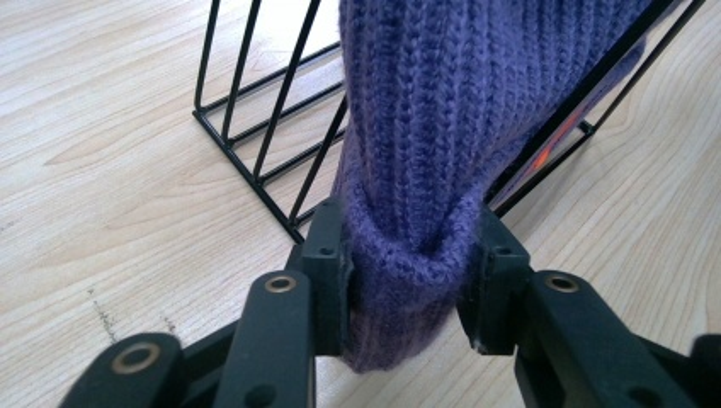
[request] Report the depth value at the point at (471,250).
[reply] 7.7 cm
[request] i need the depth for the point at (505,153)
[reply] 8.2 cm
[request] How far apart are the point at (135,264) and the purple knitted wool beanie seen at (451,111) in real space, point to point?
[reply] 16.7 cm
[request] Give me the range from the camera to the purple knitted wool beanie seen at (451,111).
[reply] 6.7 cm
